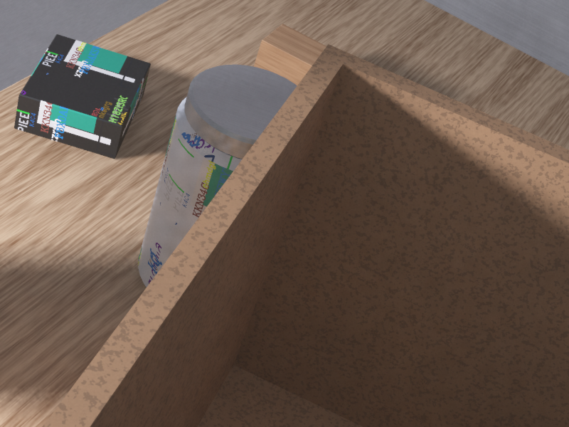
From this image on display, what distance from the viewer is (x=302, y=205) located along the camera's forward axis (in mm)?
580

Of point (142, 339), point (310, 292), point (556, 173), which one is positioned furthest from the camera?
point (310, 292)

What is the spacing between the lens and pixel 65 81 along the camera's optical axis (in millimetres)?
783

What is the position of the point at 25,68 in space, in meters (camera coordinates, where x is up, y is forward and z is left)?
(0.295, 2.263, 0.527)

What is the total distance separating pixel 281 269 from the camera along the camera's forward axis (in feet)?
2.00

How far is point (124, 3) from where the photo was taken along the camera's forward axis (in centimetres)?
255.7

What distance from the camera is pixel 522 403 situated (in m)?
0.60

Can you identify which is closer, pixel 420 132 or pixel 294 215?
pixel 420 132

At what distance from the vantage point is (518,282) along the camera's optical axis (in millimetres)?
560

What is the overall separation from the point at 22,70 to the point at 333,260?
1782mm

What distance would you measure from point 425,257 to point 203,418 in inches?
6.26

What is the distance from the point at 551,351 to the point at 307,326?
0.14m

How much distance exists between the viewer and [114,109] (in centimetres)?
77.4

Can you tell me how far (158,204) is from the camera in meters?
0.66

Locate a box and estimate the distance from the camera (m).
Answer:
(82, 96), 0.775 m

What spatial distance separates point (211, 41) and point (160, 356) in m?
0.57

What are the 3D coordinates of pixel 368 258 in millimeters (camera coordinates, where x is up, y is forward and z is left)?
(-24, 584, -44)
